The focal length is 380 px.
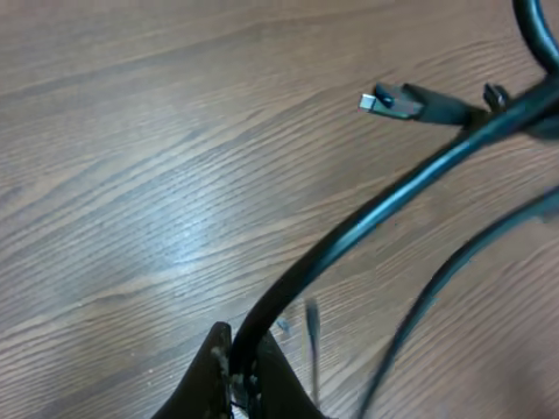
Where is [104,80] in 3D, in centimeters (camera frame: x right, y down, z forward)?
(-18.0, -13.2, 37.2)

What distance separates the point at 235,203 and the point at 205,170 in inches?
1.82

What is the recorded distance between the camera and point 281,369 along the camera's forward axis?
69 millimetres

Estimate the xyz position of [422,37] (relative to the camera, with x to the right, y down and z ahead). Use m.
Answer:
(0.189, -0.230, 0.522)

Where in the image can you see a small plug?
(393, 104)

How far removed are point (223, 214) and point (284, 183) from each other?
0.254 ft

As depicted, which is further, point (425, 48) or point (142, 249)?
point (425, 48)

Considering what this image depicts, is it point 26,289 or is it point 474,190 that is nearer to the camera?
point 26,289

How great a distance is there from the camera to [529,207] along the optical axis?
0.52m

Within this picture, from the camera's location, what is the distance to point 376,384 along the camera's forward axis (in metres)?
0.41

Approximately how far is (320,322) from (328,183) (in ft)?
0.50

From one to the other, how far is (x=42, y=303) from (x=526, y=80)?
0.67 metres

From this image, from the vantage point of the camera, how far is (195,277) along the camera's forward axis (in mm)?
366

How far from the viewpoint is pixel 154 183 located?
0.37m

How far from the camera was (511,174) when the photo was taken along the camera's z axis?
526 mm

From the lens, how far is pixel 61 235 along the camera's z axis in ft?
1.09

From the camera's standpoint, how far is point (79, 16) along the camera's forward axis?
37.7 centimetres

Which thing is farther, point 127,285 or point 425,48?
point 425,48
